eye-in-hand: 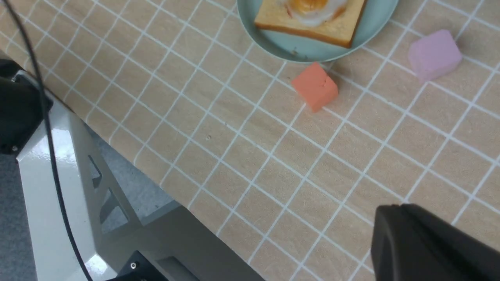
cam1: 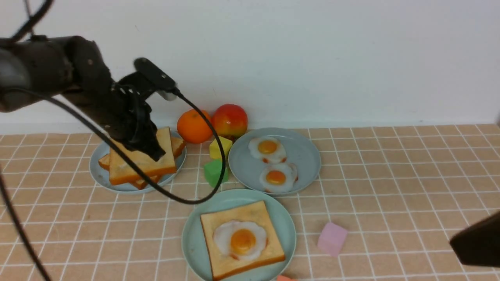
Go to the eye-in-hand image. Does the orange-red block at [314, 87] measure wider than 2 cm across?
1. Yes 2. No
1. Yes
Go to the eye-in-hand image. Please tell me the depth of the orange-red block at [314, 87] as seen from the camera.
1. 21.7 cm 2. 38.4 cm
2. 38.4 cm
